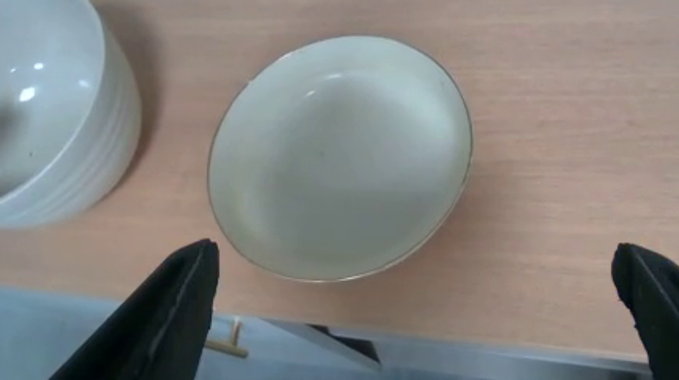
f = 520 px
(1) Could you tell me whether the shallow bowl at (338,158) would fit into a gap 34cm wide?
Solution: Yes
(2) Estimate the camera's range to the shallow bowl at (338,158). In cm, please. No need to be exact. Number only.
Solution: 29
